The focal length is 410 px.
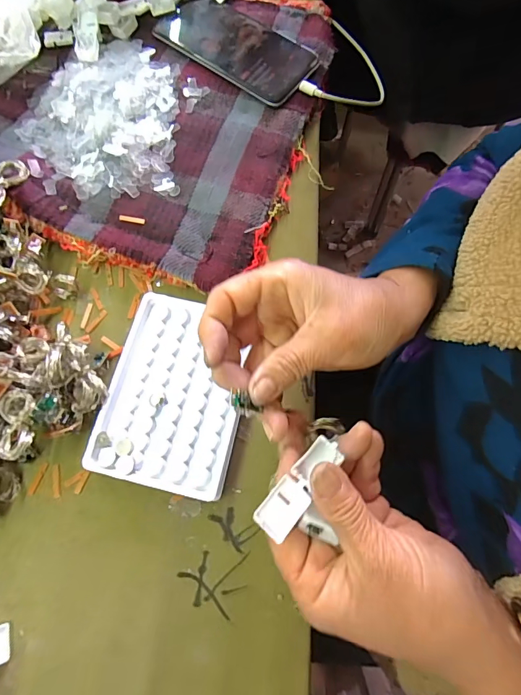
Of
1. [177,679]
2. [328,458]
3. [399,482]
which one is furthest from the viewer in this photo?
[399,482]

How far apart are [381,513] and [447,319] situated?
0.413ft

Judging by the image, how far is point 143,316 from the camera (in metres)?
0.322

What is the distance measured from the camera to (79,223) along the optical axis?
0.340 m

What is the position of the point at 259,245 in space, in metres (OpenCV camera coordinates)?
(0.000, -0.089, 0.330)

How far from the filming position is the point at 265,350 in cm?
25.4

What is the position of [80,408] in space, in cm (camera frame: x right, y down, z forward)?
(-12.3, 3.7, 30.0)

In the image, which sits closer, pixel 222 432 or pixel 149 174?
pixel 222 432

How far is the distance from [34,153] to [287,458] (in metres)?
0.337

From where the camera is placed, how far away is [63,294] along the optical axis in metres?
0.341

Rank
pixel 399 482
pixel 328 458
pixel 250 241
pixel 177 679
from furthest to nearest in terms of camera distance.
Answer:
1. pixel 399 482
2. pixel 250 241
3. pixel 177 679
4. pixel 328 458

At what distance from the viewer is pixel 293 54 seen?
36.0cm

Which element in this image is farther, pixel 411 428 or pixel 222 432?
pixel 411 428

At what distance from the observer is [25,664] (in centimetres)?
28.6

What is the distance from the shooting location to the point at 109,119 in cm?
35.2

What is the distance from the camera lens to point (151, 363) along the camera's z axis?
31.2cm

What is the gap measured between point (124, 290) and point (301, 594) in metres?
0.248

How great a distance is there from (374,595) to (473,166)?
1.016 feet

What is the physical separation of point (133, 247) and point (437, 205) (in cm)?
24.7

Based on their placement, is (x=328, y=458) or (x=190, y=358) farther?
(x=190, y=358)

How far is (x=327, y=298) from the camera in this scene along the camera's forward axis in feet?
0.743

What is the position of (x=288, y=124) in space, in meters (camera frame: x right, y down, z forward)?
(0.027, -0.210, 0.353)

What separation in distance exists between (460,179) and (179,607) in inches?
14.56
